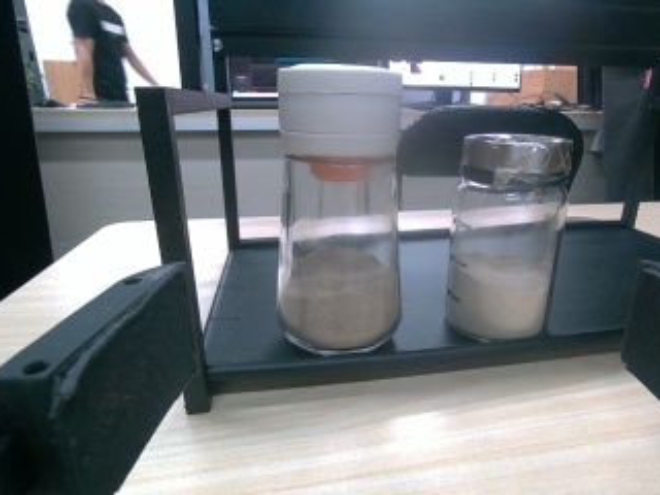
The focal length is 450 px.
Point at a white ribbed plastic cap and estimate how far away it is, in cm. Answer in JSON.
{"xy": [339, 112], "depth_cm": 21.2}
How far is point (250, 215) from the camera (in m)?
1.78
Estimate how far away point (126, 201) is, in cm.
168.6
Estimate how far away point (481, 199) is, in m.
0.28
